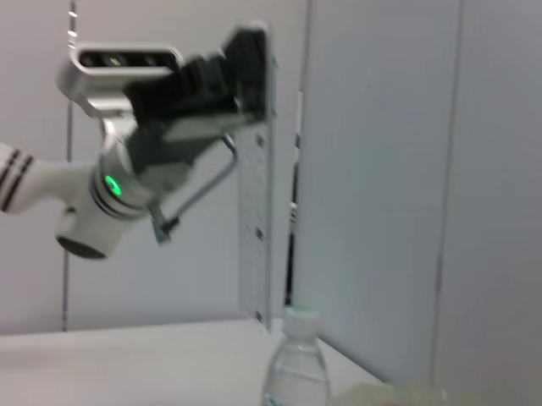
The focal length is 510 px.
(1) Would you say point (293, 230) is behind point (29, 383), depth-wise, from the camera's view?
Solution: Yes.
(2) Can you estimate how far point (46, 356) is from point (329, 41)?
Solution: Around 26.7 inches.
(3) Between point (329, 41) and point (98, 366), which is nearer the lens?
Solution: Point (98, 366).
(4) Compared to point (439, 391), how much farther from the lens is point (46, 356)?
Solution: Around 5.4 inches.
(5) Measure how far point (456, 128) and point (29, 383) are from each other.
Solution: Around 24.6 inches.
